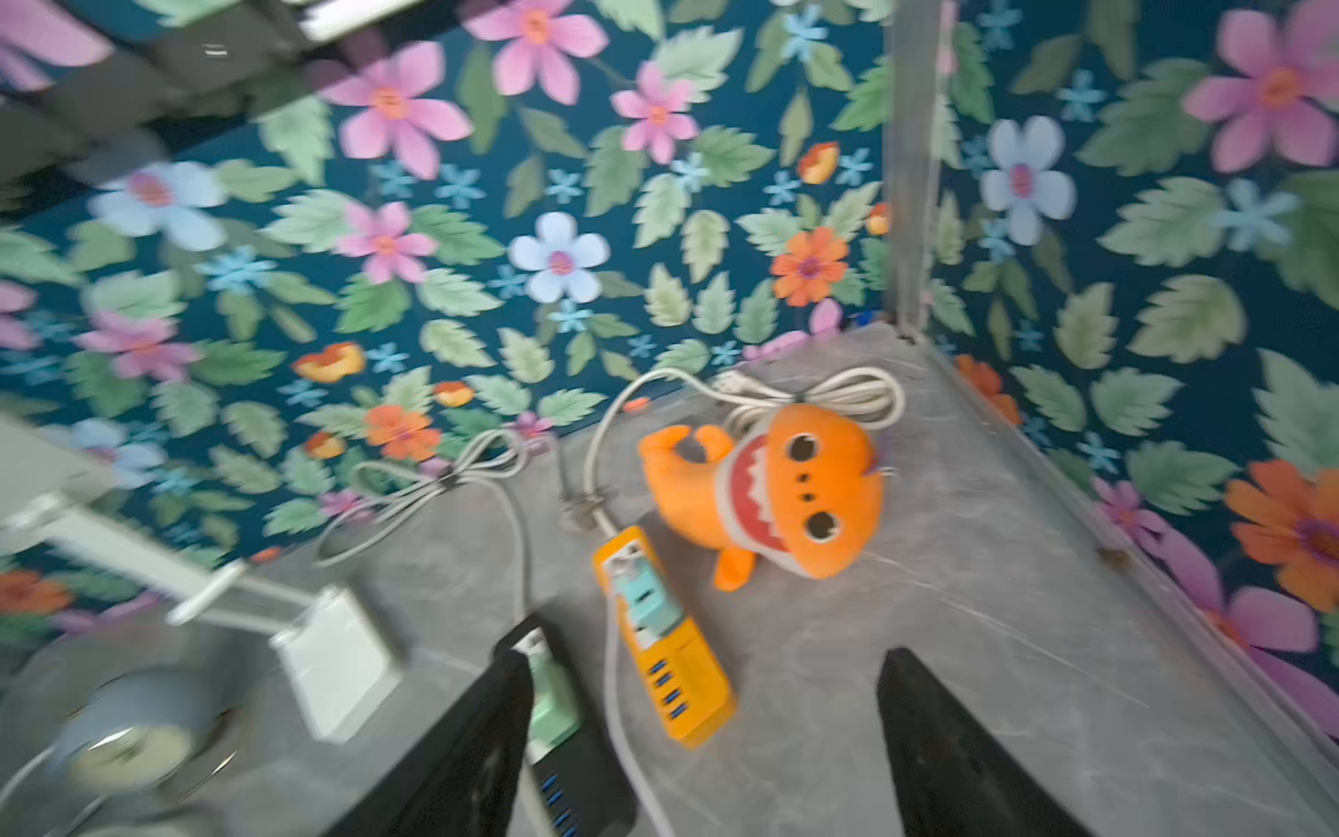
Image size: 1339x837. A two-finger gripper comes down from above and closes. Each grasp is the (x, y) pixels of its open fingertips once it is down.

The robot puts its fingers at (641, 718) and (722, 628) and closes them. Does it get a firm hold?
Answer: Yes

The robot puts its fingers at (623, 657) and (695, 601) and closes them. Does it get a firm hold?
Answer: Yes

